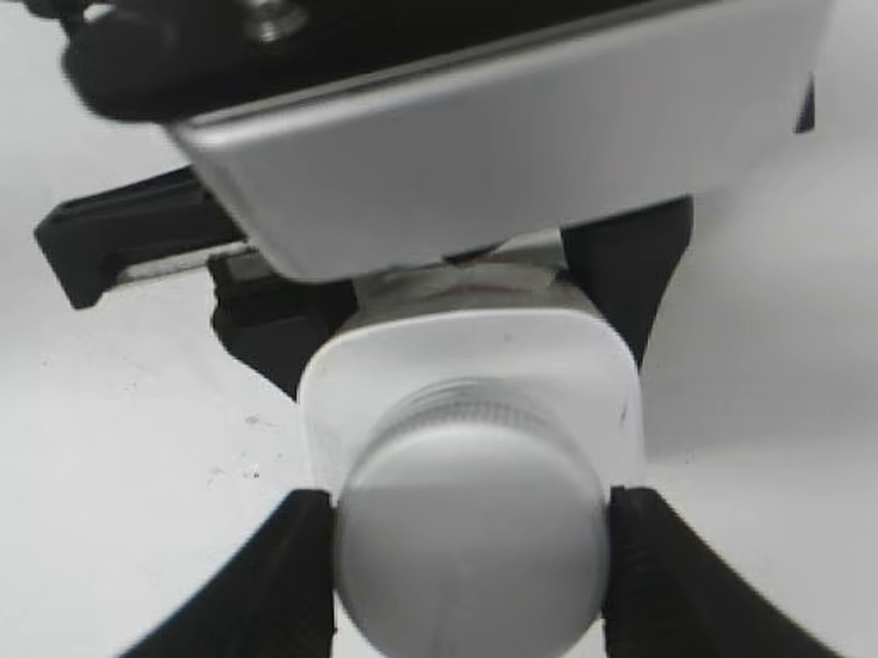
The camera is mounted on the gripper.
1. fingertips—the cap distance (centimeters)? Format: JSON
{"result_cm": 1.3}
